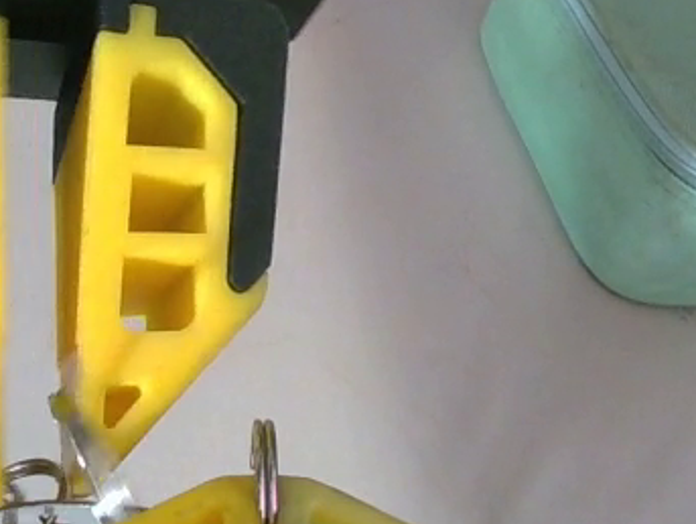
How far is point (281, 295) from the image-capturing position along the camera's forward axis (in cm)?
36.2

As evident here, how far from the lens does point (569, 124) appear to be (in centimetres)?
40.3

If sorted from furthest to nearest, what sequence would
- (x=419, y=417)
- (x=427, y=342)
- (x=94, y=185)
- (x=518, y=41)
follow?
(x=518, y=41), (x=427, y=342), (x=419, y=417), (x=94, y=185)

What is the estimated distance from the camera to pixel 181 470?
30.7cm

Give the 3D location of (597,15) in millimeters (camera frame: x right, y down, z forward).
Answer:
(116, -116, 383)

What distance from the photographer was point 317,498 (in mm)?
86

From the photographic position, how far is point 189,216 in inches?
4.33

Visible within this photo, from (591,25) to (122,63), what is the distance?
32.6 centimetres

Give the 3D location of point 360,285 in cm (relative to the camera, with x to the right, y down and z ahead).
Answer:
(0.5, 1.1, 37.5)

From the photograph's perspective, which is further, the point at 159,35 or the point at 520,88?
the point at 520,88

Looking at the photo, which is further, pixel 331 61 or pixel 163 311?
pixel 331 61

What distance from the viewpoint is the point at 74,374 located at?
0.102m

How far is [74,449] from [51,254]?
0.862ft

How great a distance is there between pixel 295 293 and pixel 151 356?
259 millimetres

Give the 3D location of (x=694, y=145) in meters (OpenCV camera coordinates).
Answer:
(0.141, -0.048, 0.342)

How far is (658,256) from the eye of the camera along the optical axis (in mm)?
376

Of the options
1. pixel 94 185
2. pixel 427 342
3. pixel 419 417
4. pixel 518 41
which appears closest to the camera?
pixel 94 185

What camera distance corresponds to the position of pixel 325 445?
1.070 ft

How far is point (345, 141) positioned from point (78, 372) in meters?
0.337

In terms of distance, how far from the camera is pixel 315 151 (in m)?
0.417

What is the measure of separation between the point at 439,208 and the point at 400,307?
6.7 centimetres

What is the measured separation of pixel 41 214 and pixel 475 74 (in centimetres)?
26.5
